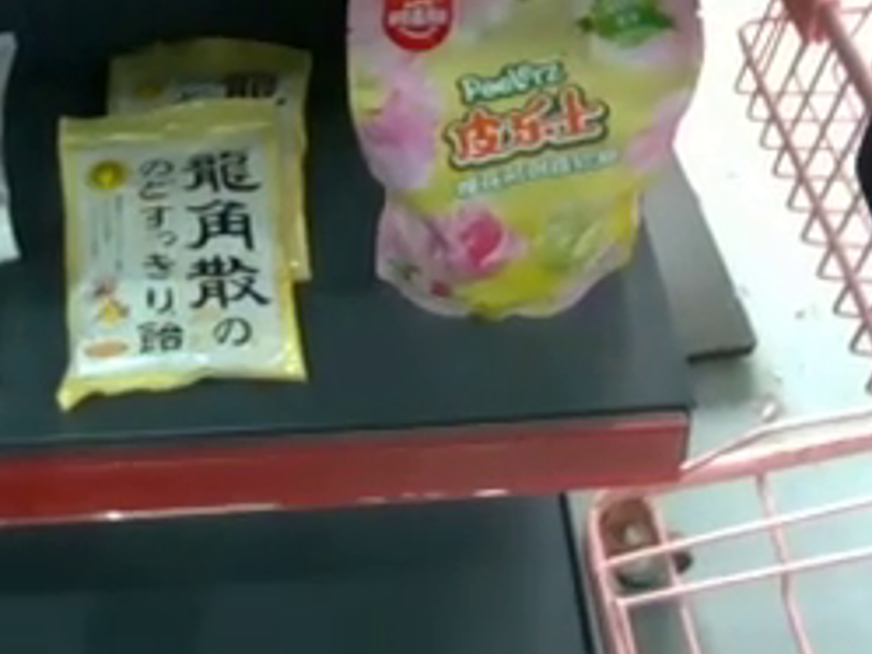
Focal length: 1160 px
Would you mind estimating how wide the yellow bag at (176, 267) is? Approximately 11.9 cm
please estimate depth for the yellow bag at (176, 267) Approximately 64.2 cm
